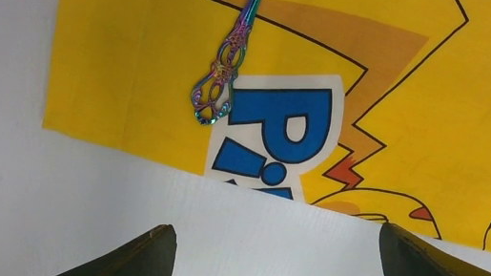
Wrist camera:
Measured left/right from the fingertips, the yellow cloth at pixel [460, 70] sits 4.6 in to the right.
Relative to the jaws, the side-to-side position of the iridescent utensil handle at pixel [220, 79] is 1.3 in to the left.
